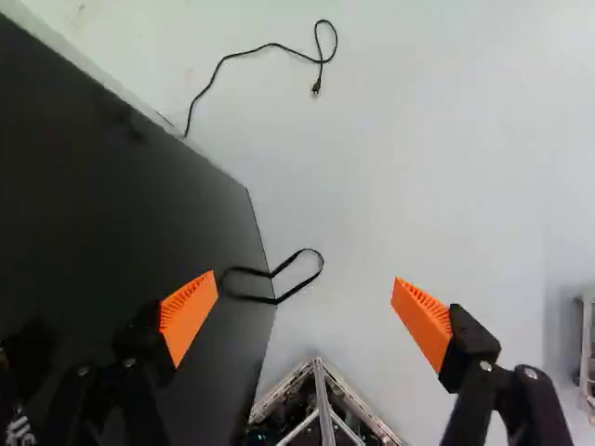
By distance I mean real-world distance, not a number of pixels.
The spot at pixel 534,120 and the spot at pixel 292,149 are 98.4 cm apart.
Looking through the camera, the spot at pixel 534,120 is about 87.1 cm away.
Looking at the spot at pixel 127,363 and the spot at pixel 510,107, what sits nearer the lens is the spot at pixel 127,363.
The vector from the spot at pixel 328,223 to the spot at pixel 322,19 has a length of 77.3 cm.
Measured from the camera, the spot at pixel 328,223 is 84.0 cm away.
